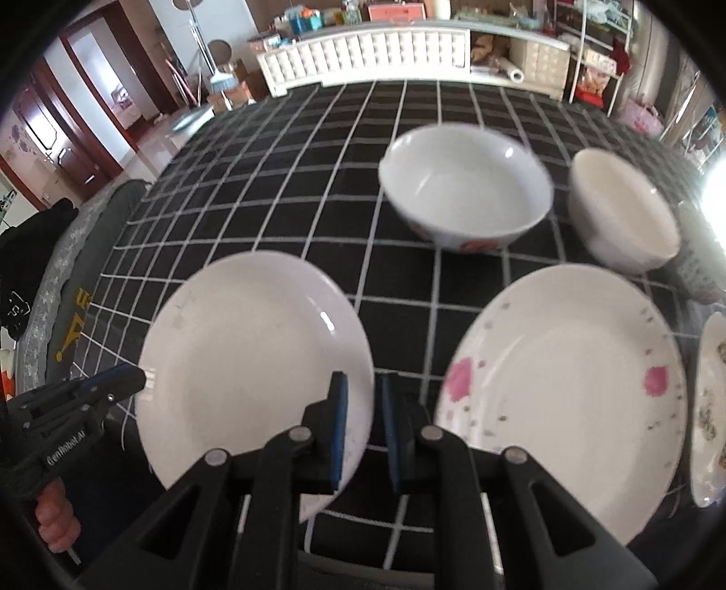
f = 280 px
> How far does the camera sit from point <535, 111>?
10.3 inches
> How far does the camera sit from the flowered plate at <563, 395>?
5.1 inches
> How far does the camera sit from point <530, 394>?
5.3 inches
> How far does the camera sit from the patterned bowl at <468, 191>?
7.3 inches
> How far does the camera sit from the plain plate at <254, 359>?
6.3 inches
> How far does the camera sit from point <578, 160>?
5.5 inches
